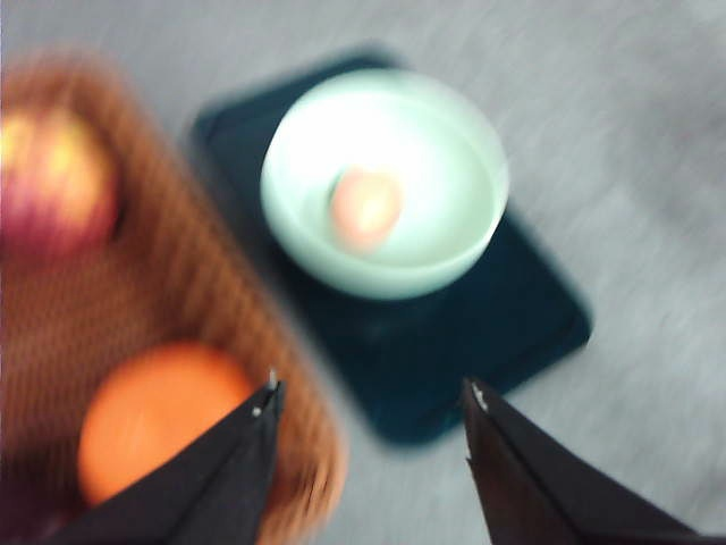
> width of the bowl? Measure in inches.
about 5.4 in
> How much is the width of the egg @ 366,203? Measure in inches.
about 1.8 in
> Judging from the image, how far is the apple @ 59,207 from the bowl @ 394,122? Measure in inches.
about 7.9 in
> Seen from the camera, which is farther off, the egg @ 366,203 or the apple @ 59,207?
the egg
